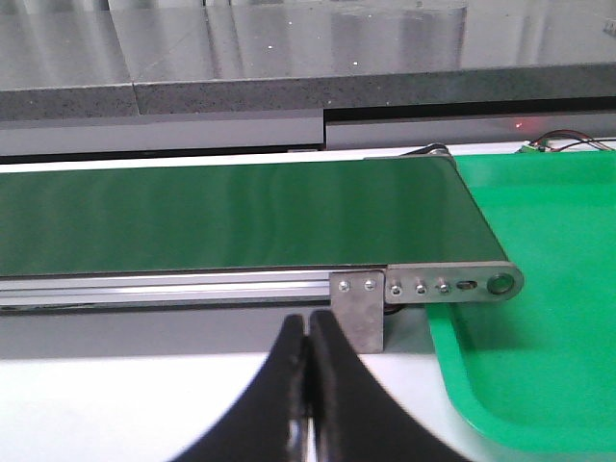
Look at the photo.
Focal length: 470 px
* **the green tray at [526, 361] lateral position vs fingertips:** right 13.6 cm
* **the green tray at [526, 361] vertical alignment error from the gripper axis, hand camera:** down 11.9 cm
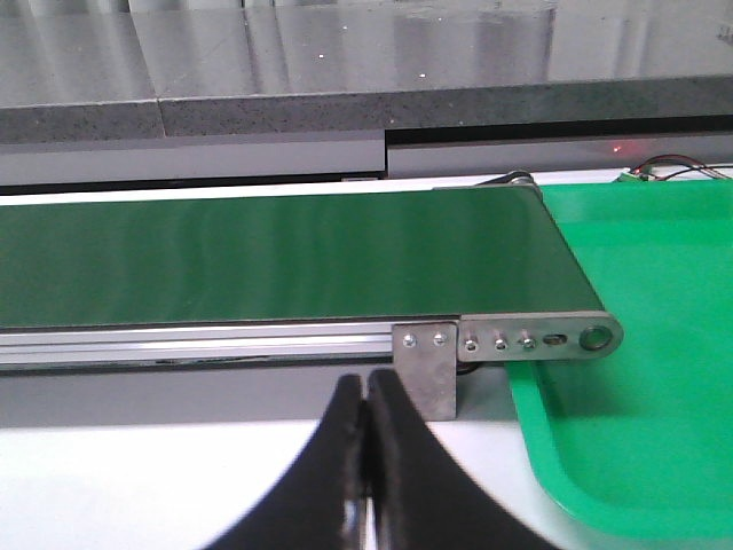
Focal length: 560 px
* **the green tray at [627, 430] lateral position vs fingertips:** right 13.6 cm
* **the green tray at [627, 430] vertical alignment error from the gripper axis, hand camera:** down 11.9 cm
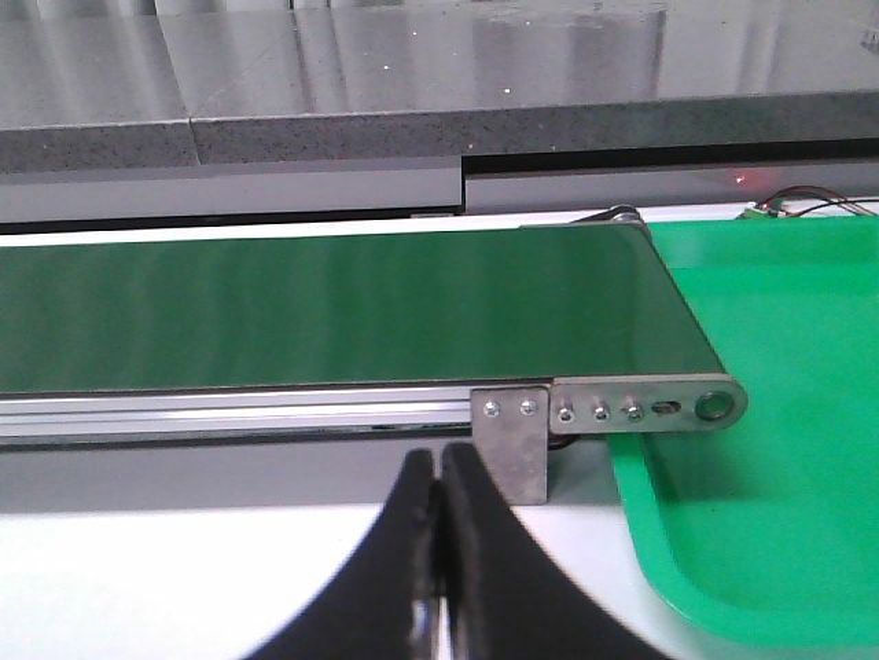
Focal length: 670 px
* **the green tray at [756, 514] lateral position vs fingertips:** right 13.9 cm
* **the green tray at [756, 514] vertical alignment error from the gripper axis, hand camera:** down 11.9 cm
